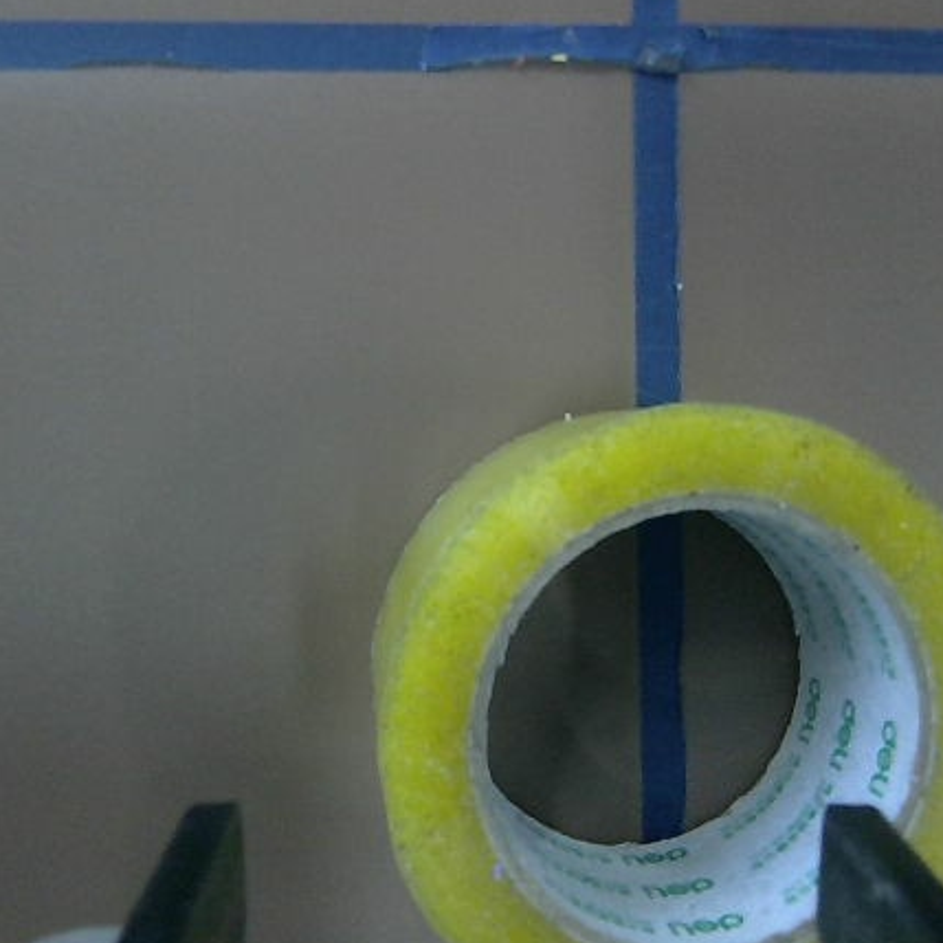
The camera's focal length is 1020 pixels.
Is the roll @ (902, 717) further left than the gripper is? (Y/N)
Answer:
N
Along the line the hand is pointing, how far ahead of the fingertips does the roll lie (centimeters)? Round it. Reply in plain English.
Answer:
The forward offset of the roll from the gripper's fingertips along the gripper's axis is 2 centimeters.
